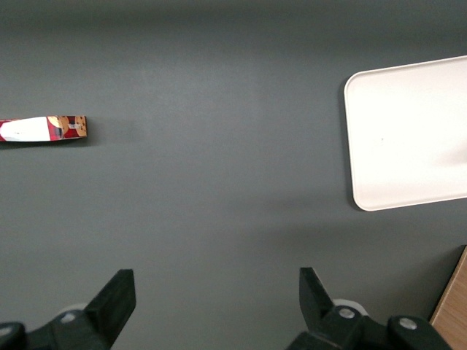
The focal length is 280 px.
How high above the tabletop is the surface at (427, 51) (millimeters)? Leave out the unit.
0
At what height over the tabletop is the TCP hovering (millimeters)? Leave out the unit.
396
